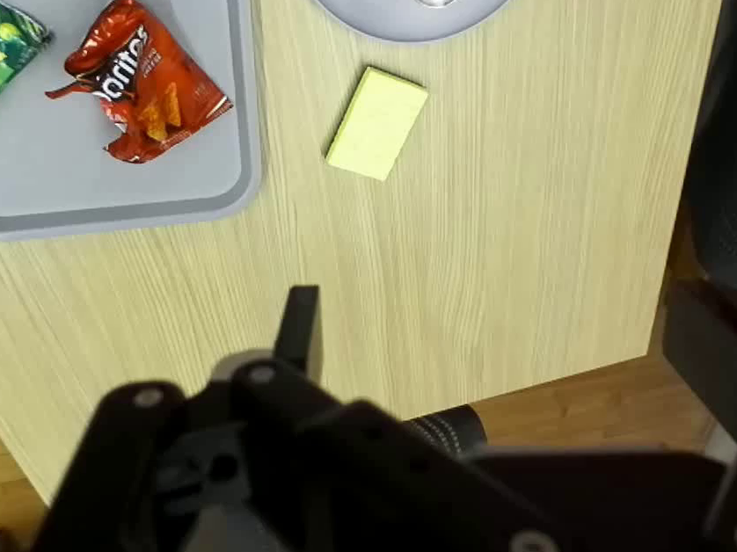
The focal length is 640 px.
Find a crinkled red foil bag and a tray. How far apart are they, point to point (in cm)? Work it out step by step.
Crinkled red foil bag: pixel (131, 67), depth ≈ 52.0 cm
Tray: pixel (21, 181), depth ≈ 61.9 cm
Difference across the image ≈ 16.6 cm
Depth difference = 61.9 − 52.0 = 9.9 cm
Total distance = √(difference across the image² + depth difference²) = √(16.6² + 9.9²) = 19.3 cm
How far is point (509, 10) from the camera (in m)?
0.650
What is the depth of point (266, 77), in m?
0.625
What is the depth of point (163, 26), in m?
0.554
